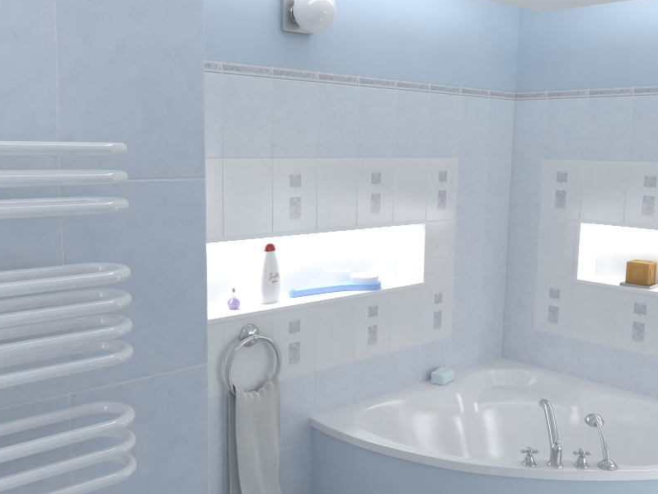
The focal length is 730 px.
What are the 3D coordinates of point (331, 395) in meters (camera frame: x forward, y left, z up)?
(3.54, -0.01, -0.72)

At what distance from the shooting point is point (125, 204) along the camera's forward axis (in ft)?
3.45

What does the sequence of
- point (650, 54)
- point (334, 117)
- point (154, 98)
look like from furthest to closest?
1. point (650, 54)
2. point (334, 117)
3. point (154, 98)

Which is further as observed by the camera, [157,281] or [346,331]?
[346,331]

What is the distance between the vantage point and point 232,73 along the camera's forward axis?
2971 mm

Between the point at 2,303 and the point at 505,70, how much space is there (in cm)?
364

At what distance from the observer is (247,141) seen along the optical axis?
10.0ft

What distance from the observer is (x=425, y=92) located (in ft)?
12.3

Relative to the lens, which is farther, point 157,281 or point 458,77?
point 458,77

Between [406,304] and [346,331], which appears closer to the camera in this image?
[346,331]

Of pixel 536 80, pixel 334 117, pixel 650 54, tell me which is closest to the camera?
pixel 334 117

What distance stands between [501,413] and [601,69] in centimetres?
191

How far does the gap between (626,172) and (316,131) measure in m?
1.69

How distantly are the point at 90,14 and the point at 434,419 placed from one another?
10.2 feet

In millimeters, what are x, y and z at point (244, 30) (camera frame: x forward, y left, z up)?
(2987, 342, 875)

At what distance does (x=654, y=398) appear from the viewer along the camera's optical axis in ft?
12.3

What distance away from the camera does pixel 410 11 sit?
3607 mm

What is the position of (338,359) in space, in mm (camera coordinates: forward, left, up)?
(3546, -46, -545)

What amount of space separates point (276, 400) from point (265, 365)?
6.3 inches

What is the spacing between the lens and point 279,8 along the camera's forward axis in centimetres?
309

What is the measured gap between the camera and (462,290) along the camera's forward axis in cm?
413

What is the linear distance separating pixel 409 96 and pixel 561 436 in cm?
196

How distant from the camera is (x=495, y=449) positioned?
3878 millimetres
